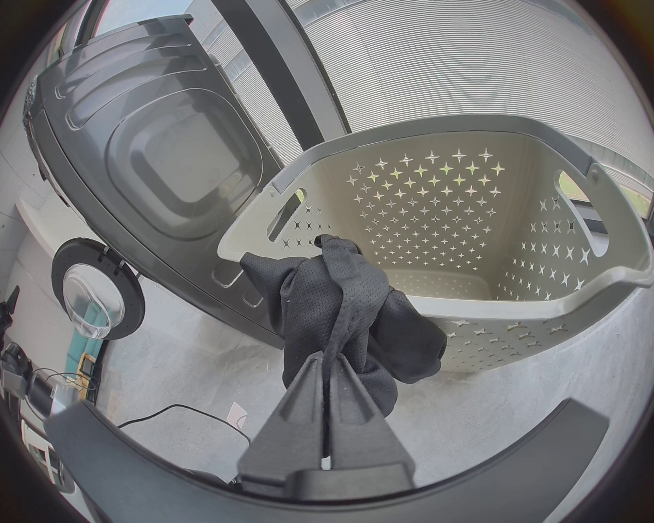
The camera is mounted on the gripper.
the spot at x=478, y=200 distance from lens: 0.23 metres.
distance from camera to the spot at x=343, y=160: 0.27 metres.
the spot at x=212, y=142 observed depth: 0.28 metres.
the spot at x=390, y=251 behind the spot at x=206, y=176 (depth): 0.12 metres.
